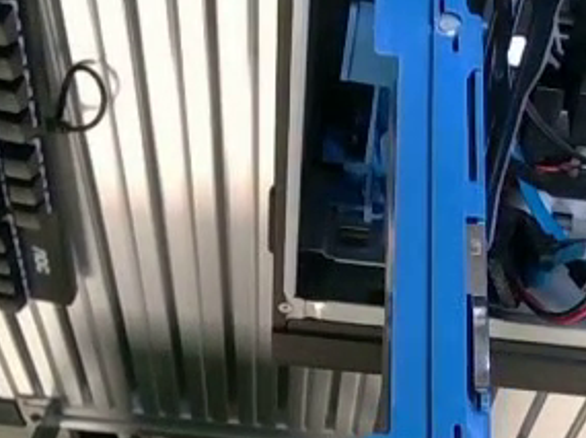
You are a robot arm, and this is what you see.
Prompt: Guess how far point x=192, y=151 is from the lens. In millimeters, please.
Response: 484 millimeters

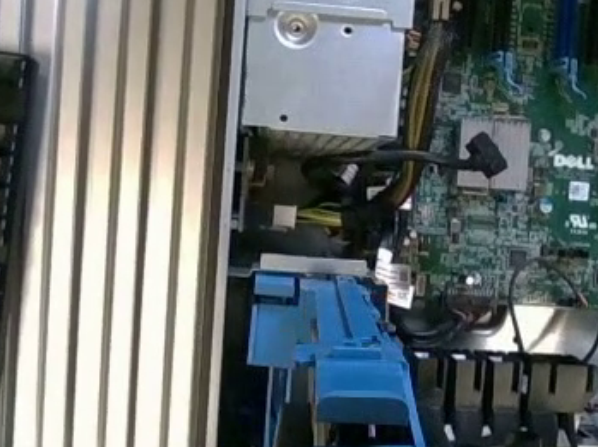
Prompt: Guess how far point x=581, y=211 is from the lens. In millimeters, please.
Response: 432 millimeters

